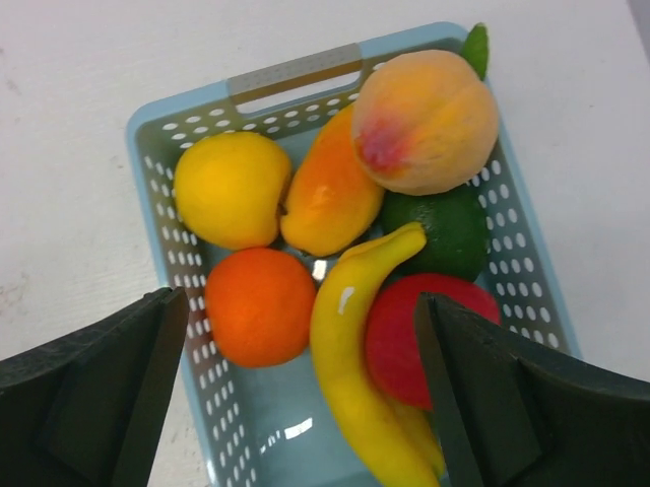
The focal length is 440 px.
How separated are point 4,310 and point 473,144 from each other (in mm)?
347

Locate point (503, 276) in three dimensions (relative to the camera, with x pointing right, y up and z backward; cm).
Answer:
(11.6, -2.1, -29.1)

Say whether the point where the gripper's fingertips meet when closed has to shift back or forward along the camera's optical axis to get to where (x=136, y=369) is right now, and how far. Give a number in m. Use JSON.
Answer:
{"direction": "back", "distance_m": 0.043}

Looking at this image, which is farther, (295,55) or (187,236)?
(295,55)

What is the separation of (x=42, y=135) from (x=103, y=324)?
0.30 metres

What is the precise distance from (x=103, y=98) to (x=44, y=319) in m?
0.17

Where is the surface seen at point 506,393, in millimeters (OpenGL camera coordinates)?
(35, -29, -85)

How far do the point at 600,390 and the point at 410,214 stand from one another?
0.682ft

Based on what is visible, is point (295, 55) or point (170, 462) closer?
point (170, 462)

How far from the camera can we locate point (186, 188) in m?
0.27

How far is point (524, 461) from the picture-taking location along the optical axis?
78 millimetres

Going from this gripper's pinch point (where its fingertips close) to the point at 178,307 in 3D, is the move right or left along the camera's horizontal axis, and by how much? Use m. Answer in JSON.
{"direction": "left", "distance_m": 0.038}

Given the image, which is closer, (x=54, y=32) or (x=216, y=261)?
(x=216, y=261)

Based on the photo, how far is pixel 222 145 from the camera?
0.879 ft

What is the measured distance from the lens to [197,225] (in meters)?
0.27

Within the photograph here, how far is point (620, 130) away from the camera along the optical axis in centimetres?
33.6

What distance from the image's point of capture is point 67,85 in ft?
1.10

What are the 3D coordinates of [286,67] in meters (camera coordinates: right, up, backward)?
(-0.022, 0.101, -0.252)

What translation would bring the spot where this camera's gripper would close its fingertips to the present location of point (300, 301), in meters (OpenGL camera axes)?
(-0.006, -0.016, -0.110)

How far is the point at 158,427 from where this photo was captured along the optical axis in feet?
0.40

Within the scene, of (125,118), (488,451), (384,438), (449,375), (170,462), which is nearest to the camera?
(488,451)

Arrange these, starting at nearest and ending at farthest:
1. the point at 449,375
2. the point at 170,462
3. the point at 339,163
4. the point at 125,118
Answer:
the point at 449,375
the point at 339,163
the point at 170,462
the point at 125,118

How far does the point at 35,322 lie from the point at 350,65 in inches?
11.50

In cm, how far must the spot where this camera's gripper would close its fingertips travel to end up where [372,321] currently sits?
10.6

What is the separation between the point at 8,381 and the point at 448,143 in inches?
7.74

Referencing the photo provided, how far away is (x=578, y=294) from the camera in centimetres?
32.6

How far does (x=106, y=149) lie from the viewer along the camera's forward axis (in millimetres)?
332
